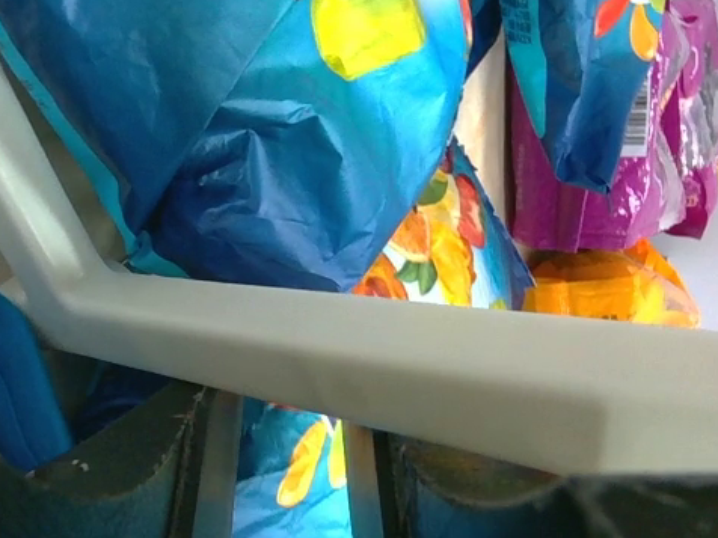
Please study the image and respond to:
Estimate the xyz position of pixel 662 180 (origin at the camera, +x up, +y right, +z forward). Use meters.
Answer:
(0.046, 0.155, 0.352)

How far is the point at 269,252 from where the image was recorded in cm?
12.2

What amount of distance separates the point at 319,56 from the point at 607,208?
24.1 cm

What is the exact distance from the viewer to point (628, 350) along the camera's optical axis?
8.0 cm

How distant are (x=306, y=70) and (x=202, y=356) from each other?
2.24 inches

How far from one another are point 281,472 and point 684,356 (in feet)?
0.33

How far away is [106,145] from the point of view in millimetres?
116

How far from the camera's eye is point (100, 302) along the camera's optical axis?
0.12 m

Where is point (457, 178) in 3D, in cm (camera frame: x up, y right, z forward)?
(3.4, 3.6, 24.8)

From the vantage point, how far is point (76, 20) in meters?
0.11

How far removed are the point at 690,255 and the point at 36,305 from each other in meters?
0.65

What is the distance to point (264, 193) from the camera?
12.0 cm

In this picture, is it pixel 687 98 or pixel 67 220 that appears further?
pixel 687 98

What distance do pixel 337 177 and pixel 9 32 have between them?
64 mm

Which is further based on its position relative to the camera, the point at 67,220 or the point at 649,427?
the point at 67,220

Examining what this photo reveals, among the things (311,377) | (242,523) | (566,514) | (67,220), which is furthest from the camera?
(242,523)

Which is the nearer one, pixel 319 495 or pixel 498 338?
pixel 498 338

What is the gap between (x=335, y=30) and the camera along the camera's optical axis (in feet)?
0.40

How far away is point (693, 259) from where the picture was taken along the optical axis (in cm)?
64.5

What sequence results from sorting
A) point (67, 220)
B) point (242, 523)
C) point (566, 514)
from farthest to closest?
point (242, 523)
point (67, 220)
point (566, 514)

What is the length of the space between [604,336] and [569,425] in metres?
0.01

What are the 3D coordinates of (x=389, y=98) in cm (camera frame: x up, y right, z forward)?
(3.4, 0.6, 13.2)

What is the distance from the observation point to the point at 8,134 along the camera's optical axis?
0.11m
